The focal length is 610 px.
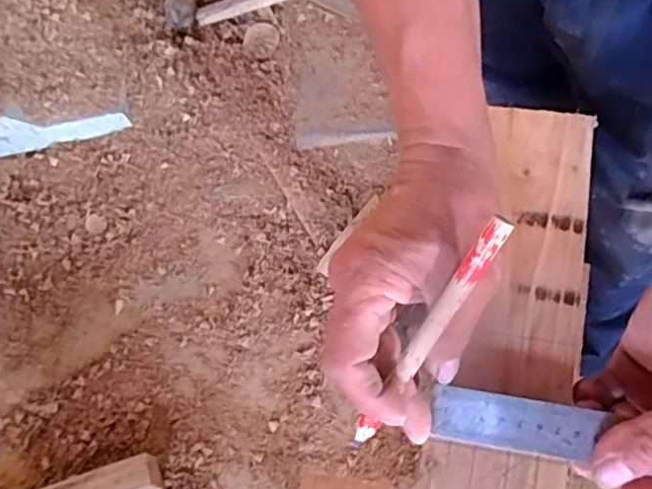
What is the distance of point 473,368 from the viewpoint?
1.097ft

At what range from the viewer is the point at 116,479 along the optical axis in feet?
3.355

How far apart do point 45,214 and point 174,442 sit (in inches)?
23.48

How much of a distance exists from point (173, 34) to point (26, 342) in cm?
76.6

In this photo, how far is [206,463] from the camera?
1.075 meters

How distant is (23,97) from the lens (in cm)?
139.4

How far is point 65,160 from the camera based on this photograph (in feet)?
4.666

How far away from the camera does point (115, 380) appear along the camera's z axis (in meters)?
1.194

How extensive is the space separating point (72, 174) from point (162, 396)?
1.824 feet

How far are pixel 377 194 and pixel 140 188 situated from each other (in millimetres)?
523

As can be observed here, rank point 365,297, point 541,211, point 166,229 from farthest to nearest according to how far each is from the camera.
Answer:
point 166,229, point 541,211, point 365,297

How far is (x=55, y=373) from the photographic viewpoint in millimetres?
1220

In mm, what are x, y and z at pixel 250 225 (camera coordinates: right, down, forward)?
(-154, -32, 1322)

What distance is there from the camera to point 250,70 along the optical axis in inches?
58.92

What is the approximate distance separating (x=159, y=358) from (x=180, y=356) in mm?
42

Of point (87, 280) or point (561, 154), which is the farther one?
point (87, 280)

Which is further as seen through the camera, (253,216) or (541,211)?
(253,216)

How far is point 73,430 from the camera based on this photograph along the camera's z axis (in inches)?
44.98

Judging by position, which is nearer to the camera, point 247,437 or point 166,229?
point 247,437

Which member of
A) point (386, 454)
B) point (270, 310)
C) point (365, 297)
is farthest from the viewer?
point (270, 310)

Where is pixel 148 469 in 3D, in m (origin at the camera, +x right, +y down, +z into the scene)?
(-0.299, 0.387, 1.028)

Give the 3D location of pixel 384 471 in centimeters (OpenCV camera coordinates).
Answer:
(10.3, 40.0, 102.3)

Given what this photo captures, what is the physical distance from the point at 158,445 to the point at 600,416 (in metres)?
0.958
